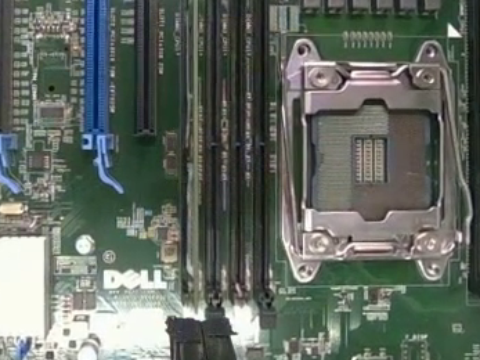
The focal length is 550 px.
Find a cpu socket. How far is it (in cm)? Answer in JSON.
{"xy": [374, 189], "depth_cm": 23.3}
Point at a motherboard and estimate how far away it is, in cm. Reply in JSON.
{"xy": [233, 64], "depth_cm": 23.3}
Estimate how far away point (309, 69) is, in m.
0.231
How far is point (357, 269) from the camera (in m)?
0.234
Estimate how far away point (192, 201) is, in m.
0.231
